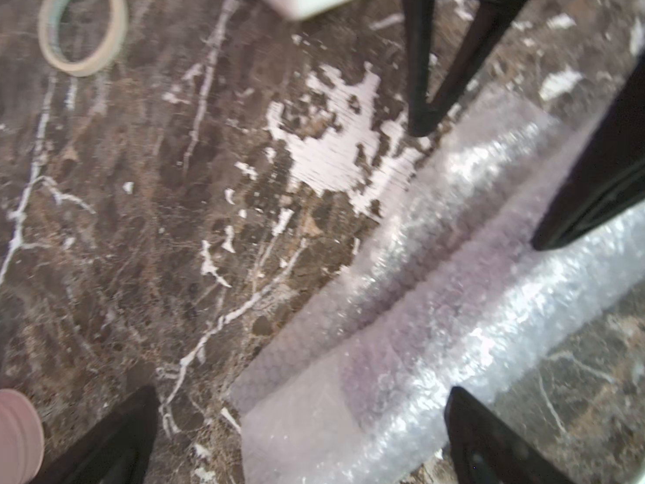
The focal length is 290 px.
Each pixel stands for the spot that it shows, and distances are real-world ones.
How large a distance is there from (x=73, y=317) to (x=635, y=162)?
0.37 meters

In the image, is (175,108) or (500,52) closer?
(500,52)

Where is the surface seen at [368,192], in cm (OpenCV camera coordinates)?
(3.3, -3.5, 22.1)

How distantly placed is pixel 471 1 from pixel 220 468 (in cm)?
38.3

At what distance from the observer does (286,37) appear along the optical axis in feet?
0.76

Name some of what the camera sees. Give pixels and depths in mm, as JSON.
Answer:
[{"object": "pale tape roll", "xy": [82, 24], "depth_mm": 262}]

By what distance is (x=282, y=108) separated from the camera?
23.1 cm

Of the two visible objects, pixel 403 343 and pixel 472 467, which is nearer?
pixel 472 467

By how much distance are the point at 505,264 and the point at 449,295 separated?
0.03 m

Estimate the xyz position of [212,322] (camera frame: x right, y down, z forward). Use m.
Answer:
(-0.093, 0.063, 0.240)

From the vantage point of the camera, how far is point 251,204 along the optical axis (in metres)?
0.23

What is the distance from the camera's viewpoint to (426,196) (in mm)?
215

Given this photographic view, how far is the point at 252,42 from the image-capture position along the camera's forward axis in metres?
0.23

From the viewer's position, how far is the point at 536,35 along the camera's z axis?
8.07 inches

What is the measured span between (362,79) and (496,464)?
0.725ft

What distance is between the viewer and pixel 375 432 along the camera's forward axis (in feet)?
0.51

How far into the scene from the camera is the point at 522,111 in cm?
20.6
